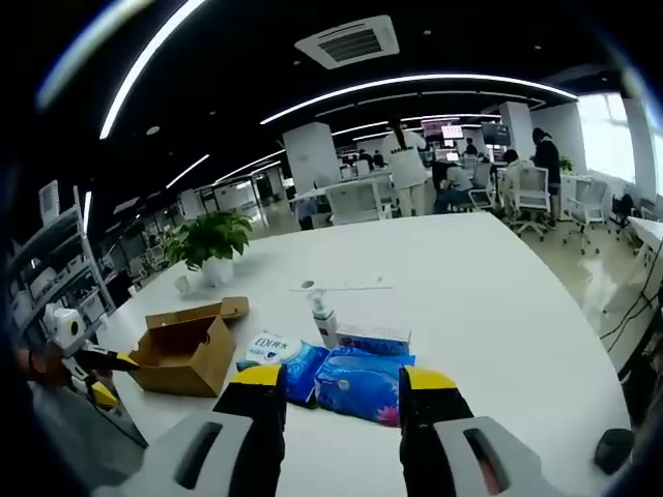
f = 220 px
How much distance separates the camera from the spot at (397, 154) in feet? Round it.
The camera is 8 ft from the spot at (397, 154).
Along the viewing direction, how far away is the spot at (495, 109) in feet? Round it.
It's 13 ft away.
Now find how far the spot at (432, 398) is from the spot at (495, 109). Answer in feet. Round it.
The distance is about 24 ft.
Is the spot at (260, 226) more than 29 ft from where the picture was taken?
No
